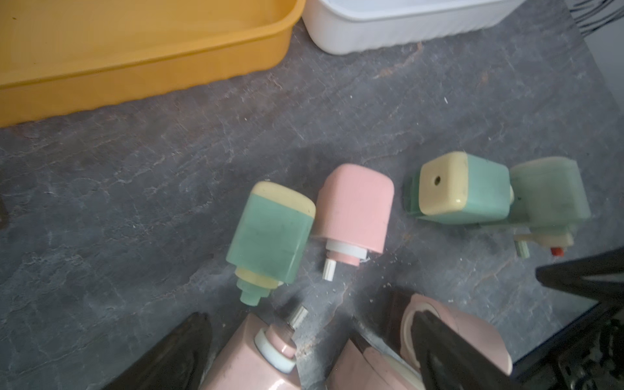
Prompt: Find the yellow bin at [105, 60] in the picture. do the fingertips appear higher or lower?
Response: Lower

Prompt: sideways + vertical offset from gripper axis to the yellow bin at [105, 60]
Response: Left 15.6 centimeters, then up 10.1 centimeters

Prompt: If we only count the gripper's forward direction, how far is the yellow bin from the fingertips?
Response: Around 13.0 centimeters

